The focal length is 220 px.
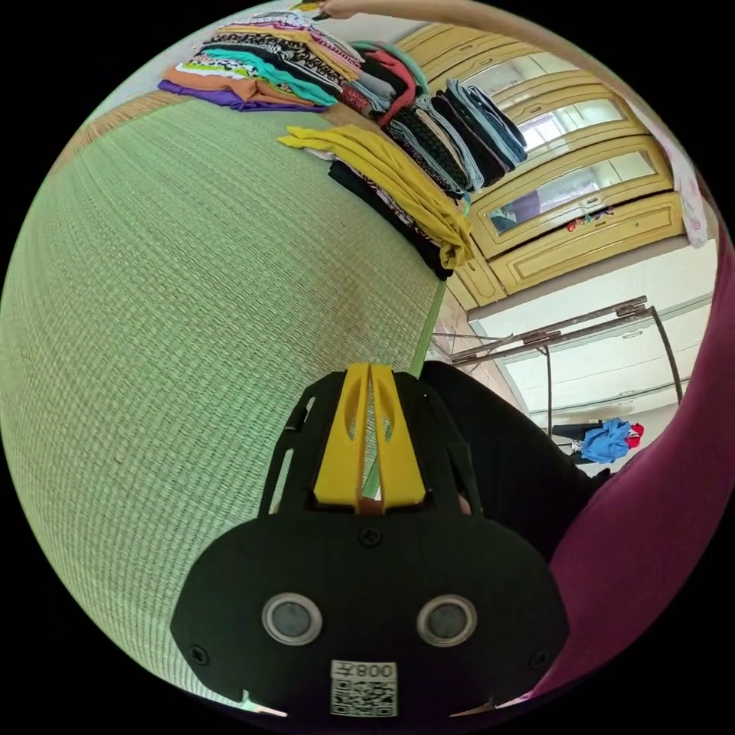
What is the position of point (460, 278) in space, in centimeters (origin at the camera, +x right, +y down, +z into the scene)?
(101.1, -107.0, 213.4)

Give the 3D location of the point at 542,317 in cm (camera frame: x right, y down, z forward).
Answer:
(195.6, -64.8, 192.1)

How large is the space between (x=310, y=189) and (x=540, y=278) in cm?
239.9

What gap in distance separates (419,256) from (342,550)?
0.639 m

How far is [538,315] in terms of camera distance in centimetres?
193.6

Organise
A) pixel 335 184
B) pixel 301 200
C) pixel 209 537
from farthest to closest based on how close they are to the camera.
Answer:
pixel 335 184 > pixel 301 200 > pixel 209 537

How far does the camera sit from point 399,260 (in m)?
0.475

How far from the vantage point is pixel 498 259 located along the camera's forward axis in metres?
1.731

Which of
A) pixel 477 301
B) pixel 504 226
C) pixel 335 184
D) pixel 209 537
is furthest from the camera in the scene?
pixel 477 301

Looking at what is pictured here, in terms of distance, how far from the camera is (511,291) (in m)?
1.964

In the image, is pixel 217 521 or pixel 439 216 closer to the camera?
pixel 217 521

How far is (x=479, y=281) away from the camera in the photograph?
2.065 meters

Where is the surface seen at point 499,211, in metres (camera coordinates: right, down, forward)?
(1.177, -1.473, 1.400)

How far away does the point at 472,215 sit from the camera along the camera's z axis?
1491 mm

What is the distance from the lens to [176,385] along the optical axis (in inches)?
7.79

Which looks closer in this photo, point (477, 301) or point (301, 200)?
point (301, 200)

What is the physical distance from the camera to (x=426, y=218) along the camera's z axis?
1.483 ft

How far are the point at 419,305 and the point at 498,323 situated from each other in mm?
2318

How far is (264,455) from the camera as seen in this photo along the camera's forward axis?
25.9 centimetres

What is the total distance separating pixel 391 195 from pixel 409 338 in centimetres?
36.0

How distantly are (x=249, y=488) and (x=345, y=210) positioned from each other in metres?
0.558

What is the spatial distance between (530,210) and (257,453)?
243.7 centimetres

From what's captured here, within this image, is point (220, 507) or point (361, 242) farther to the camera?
point (361, 242)
